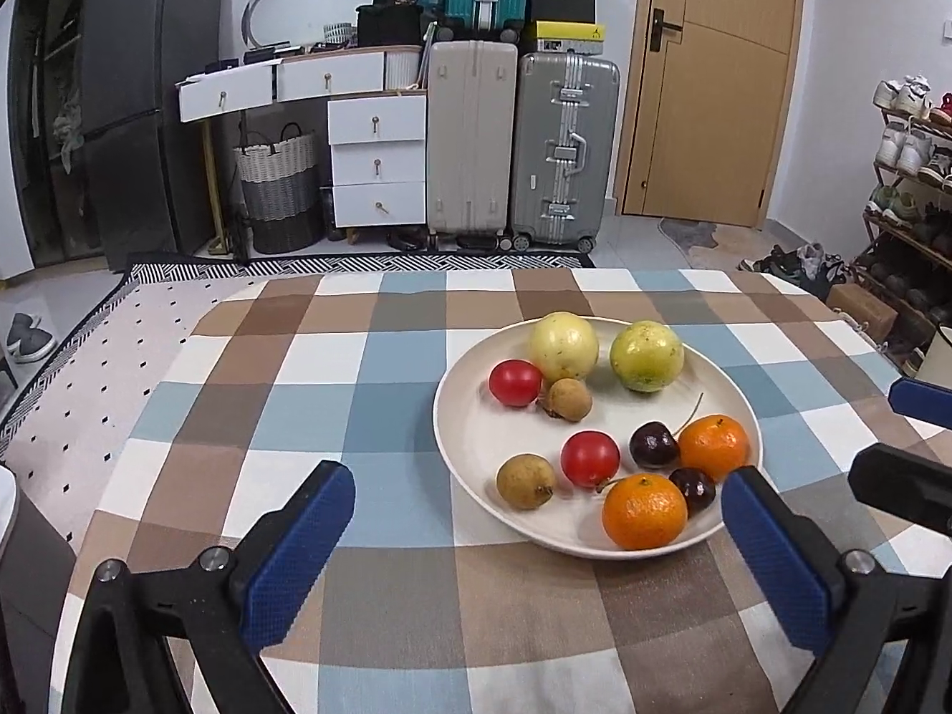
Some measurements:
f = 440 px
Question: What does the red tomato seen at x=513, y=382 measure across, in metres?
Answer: Looks like 0.040 m.

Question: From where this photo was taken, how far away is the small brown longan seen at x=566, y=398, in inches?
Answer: It's about 12.0 in away.

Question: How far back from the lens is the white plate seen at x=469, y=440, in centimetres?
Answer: Its depth is about 28.7 cm.

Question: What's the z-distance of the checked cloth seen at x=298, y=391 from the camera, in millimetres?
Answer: Depth: 315 mm.

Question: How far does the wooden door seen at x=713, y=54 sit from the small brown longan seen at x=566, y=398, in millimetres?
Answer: roughly 2661 mm

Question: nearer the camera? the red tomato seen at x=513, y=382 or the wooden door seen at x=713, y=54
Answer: The red tomato is nearer.

